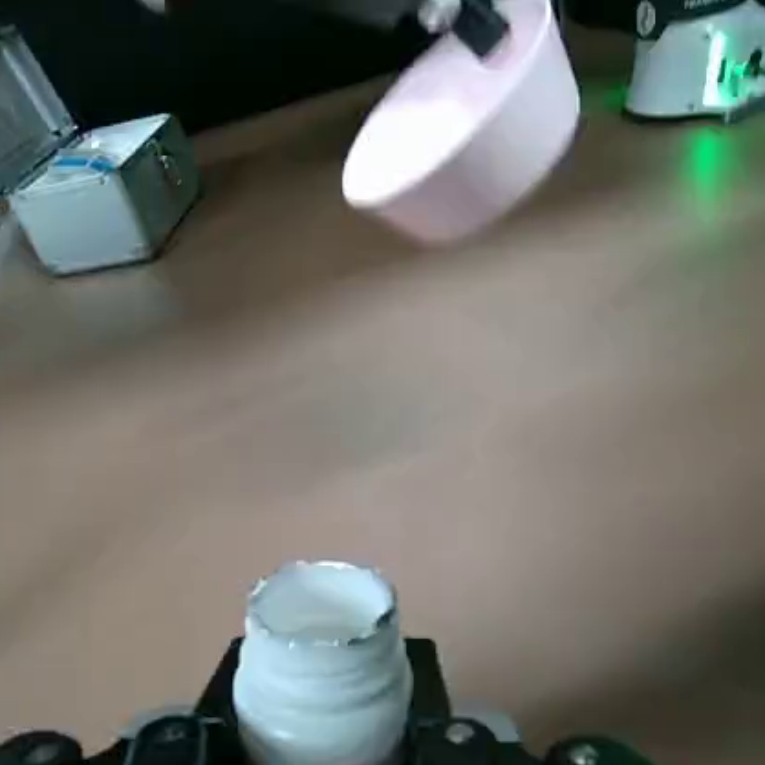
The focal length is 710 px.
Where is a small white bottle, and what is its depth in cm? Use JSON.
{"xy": [323, 676], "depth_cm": 11.5}
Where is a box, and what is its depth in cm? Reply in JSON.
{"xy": [99, 196], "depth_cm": 87.1}
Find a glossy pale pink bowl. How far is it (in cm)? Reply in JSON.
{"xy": [465, 176], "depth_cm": 33.0}
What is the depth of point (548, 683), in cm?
36.2
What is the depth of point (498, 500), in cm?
46.6
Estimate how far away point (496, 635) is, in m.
0.39
